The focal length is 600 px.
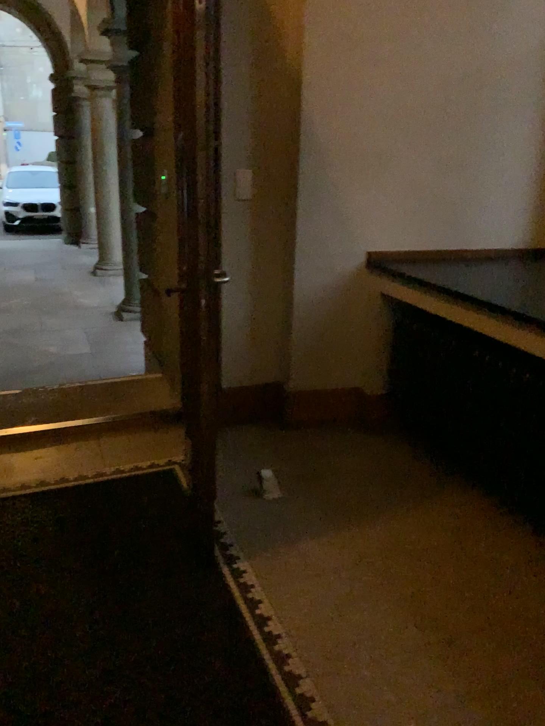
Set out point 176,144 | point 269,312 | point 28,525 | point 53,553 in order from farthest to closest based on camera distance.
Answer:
point 269,312 > point 28,525 > point 53,553 > point 176,144

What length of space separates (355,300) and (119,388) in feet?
4.89

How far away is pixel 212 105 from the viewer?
1.72 metres

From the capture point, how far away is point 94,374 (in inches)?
180

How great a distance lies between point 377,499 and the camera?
2.60m

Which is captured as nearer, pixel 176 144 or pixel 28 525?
pixel 176 144

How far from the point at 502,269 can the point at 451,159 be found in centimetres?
67

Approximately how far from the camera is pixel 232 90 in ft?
8.99

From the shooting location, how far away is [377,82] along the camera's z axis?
9.13ft

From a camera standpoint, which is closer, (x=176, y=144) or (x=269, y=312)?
(x=176, y=144)

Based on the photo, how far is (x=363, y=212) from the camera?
2980 millimetres

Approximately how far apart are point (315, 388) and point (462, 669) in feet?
5.53

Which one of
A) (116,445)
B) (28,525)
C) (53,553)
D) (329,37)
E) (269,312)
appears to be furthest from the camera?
(269,312)

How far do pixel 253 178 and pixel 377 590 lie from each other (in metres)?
1.93

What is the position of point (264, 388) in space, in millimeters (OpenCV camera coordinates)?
(-41, 185, 3309)

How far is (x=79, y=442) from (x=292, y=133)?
185 centimetres

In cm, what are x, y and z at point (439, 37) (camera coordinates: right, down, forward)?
(78, -147, 277)

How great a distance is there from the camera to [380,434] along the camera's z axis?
3.18 metres

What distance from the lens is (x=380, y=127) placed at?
2855 millimetres

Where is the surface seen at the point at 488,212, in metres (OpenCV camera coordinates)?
(1.13, -0.74, 3.13)

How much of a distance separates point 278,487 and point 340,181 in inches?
58.3

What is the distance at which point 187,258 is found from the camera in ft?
5.93
